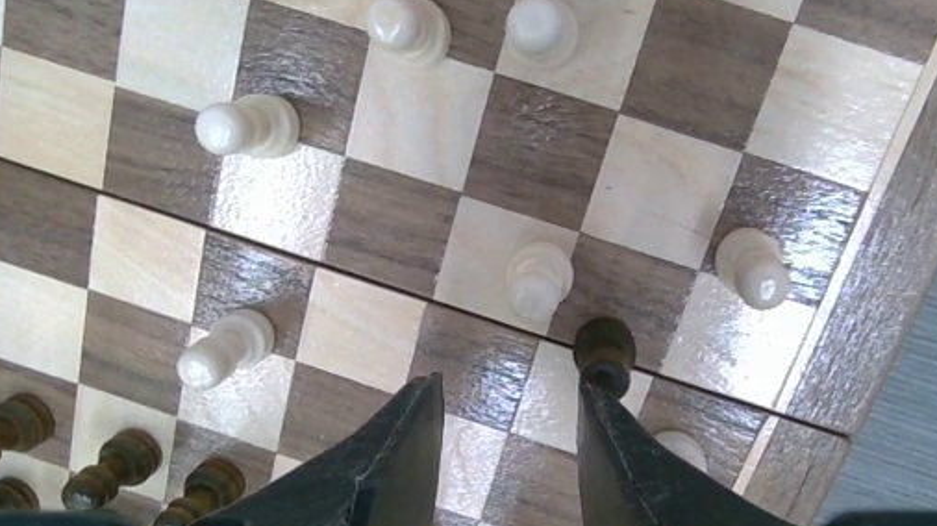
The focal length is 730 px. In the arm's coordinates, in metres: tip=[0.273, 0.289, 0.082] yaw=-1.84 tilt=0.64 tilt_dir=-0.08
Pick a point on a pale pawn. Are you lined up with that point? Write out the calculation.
Pale pawn: at (254, 126)
Where the gripper would land if it went straight down: (530, 348)
Error right in the picture ≈ -0.059 m
Error up in the picture ≈ 0.055 m
Picture right, in the arm's axes = (cos(yaw), sin(yaw)) = (cos(-1.84), sin(-1.84)) = (-0.266, -0.964)
Picture up, in the arm's axes = (-sin(yaw), cos(yaw)) = (0.964, -0.266)
Move = error right × picture right + error up × picture up = -0.059 × (-0.266, -0.964) + 0.055 × (0.964, -0.266) = (0.069, 0.042) m
Target = tip + move = (0.273, 0.289) + (0.069, 0.042) = (0.342, 0.331) m
Length of the move = √(0.069² + 0.042²) = 0.081 m
Lined up (within 0.02 m)? 0.081 ≥ 0.02, so no
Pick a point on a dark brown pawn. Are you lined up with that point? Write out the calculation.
Dark brown pawn: at (21, 423)
Where the gripper would land if it went straight down: (530, 348)
Error right in the picture ≈ -0.142 m
Error up in the picture ≈ -0.026 m
Picture right, in the arm's axes = (cos(yaw), sin(yaw)) = (cos(-1.84), sin(-1.84)) = (-0.266, -0.964)
Picture up, in the arm's axes = (-sin(yaw), cos(yaw)) = (0.964, -0.266)
Move = error right × picture right + error up × picture up = -0.142 × (-0.266, -0.964) + (-0.026) × (0.964, -0.266) = (0.013, 0.144) m
Target = tip + move = (0.273, 0.289) + (0.013, 0.144) = (0.286, 0.433) m
Length of the move = √(0.013² + 0.144²) = 0.145 m
Lined up (within 0.02 m)? 0.145 ≥ 0.02, so no
